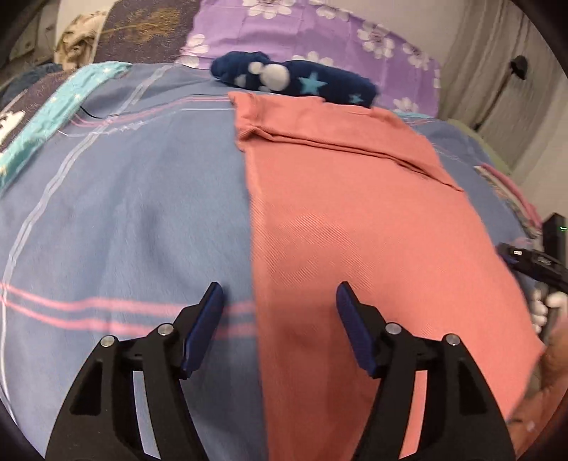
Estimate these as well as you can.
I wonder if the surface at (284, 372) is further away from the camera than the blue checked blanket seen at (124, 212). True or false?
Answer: False
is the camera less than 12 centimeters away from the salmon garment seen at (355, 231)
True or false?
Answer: False
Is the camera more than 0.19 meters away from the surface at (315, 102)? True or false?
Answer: True
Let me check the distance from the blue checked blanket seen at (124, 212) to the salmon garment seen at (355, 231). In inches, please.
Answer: I'd say 7.2 inches.
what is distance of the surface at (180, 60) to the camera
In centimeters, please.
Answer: Depth: 61.9 centimeters.
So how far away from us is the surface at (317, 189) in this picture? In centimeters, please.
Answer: Roughly 18.4 centimeters from the viewpoint.
